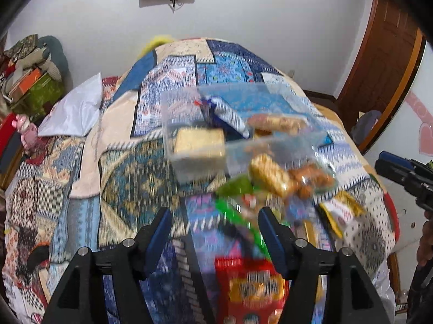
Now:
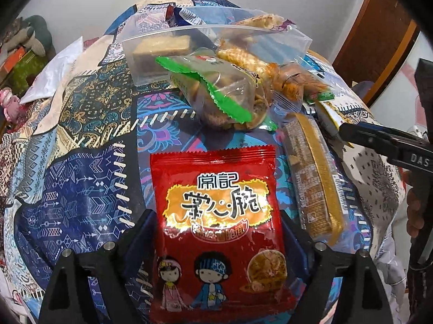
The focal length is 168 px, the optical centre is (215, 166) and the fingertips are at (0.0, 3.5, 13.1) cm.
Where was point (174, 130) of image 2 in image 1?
[220, 236]
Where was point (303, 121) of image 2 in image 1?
[308, 227]
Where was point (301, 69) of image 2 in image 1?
[315, 170]
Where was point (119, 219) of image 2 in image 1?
[187, 298]
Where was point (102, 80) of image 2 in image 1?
[142, 163]
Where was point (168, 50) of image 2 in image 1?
[208, 156]
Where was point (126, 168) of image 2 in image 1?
[188, 265]
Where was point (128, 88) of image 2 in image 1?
[172, 184]
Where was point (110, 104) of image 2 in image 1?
[158, 198]
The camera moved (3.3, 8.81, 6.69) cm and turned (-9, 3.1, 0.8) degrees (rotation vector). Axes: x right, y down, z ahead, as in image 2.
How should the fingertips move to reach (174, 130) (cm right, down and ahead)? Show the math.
Same point in image 1: (220, 236)
Lens distortion: too large to triangulate
Estimated depth: about 14.5 cm
Right of the camera: about -3.7 cm
Down from the camera: about -3.3 cm
From the fingertips = (right, down, depth) - fingertips = (-3.7, -3.3, 14.5) - (0.0, 3.5, 13.1) = (-3.7, -6.8, 1.4) cm
Between the fingers? no
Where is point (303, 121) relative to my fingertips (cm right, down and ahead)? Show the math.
Same point in image 1: (308, 227)
Lens distortion: too large to triangulate
Estimated depth: about 12.8 cm
Right of the camera: about 7.6 cm
Down from the camera: about -4.0 cm
From the fingertips = (right, down, depth) - fingertips = (7.6, -4.0, 12.8) - (0.0, 3.5, 13.1) = (7.6, -7.5, -0.3) cm
Between the fingers? no
